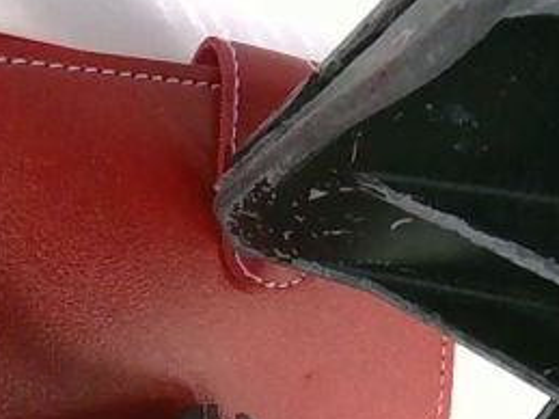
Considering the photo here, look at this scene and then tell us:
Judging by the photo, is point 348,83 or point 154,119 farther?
point 154,119

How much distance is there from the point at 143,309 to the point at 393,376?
59 millimetres

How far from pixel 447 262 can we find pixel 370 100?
0.032 m

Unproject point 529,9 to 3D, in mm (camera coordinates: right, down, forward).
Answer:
(22, -18, 81)

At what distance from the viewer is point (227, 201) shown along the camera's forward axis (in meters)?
0.141

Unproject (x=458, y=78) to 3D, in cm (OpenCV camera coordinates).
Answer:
(2.0, -1.4, 9.9)

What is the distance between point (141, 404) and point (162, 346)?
11mm

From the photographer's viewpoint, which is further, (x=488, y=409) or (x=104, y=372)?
(x=488, y=409)

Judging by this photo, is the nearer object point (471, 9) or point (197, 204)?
point (471, 9)

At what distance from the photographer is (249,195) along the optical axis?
136 millimetres

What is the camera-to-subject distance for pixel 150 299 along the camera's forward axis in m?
0.141

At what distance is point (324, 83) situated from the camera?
121 mm

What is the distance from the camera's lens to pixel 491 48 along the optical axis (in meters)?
0.093

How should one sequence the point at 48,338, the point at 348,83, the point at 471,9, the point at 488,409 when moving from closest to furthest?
the point at 471,9 < the point at 348,83 < the point at 48,338 < the point at 488,409

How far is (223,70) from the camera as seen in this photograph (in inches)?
5.94

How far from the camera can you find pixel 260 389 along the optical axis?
0.506 ft

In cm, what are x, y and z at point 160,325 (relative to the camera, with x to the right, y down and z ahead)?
(-2.0, 2.0, 14.2)

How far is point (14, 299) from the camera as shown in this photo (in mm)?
126

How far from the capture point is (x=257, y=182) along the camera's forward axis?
0.432 ft

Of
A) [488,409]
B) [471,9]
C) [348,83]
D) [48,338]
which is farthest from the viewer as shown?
[488,409]

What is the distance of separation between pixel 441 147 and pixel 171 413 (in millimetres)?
67

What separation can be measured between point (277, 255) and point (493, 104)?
5.5 cm
